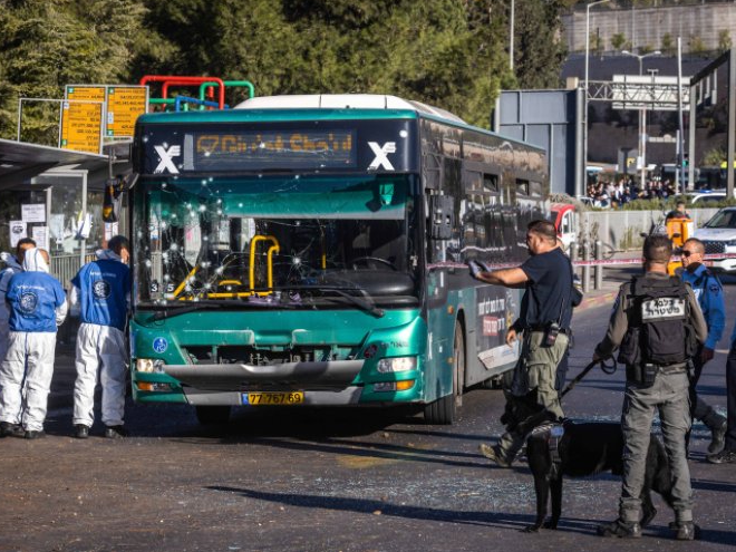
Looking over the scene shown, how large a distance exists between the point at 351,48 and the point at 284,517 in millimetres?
23382

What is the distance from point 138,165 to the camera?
12986 millimetres

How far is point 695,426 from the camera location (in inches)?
557

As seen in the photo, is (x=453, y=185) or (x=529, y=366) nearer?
(x=529, y=366)

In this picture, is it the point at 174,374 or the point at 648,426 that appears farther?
the point at 174,374

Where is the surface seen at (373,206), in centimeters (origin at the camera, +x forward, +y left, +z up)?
(1277, -4, 57)

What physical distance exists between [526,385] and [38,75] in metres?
24.8

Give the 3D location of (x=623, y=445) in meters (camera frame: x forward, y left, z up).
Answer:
(8.75, -1.46, -0.96)

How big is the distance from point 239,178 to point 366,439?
8.27ft

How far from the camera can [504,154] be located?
16.5 meters

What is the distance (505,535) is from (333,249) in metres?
4.42

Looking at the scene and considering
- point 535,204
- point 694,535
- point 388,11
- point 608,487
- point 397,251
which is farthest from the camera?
point 388,11

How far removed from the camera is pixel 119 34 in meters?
39.1

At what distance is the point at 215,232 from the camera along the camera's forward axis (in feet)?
42.0

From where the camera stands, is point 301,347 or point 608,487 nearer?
point 608,487

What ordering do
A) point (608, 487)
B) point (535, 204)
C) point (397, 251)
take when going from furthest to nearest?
1. point (535, 204)
2. point (397, 251)
3. point (608, 487)

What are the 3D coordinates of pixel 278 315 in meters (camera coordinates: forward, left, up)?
(12.73, 0.74, -0.32)

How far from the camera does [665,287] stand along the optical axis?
8.69 meters

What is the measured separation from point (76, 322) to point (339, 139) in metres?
11.5

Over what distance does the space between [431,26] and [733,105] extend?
66.4 ft

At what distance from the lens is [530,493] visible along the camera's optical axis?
409 inches

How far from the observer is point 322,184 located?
12830 mm

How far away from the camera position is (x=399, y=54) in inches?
1268
